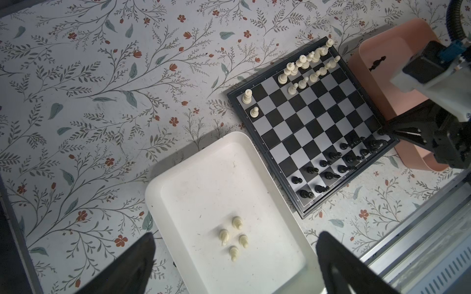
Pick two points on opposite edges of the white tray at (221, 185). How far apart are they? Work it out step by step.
Real size: about 19.0 cm
Edges: (177, 268), (287, 206)
Apparent size = sqrt((287 - 177)^2 + (268 - 206)^2) = 126 px
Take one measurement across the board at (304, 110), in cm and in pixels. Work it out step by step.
Real size: about 24.7 cm
Edges: (276, 65), (350, 180)
Apparent size = sqrt((350 - 276)^2 + (180 - 65)^2) = 137 px
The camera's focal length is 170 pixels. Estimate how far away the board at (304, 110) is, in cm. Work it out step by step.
Distance from the camera = focal length * real size / apparent size = 170 * 24.7 / 137 = 30.6 cm
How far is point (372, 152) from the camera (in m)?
0.299
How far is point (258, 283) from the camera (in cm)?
27.8
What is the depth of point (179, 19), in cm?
34.9
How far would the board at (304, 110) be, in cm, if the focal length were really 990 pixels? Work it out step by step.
Distance from the camera = focal length * real size / apparent size = 990 * 24.7 / 137 = 178.5 cm
